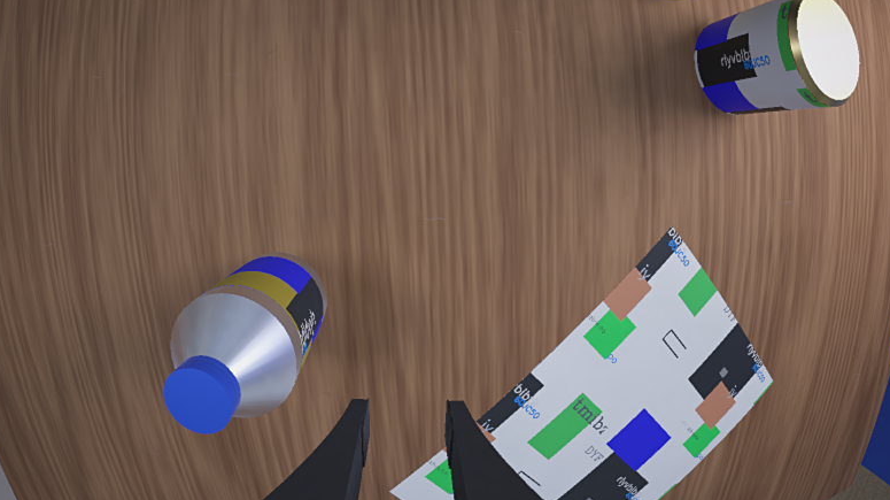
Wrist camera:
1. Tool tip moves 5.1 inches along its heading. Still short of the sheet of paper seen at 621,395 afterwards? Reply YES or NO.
YES
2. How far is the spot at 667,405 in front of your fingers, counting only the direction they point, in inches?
7.5
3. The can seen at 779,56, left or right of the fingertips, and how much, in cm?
right by 21.3
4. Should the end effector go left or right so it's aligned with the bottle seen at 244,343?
left
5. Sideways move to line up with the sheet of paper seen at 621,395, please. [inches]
right by 6.5
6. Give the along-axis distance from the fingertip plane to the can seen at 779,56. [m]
0.091
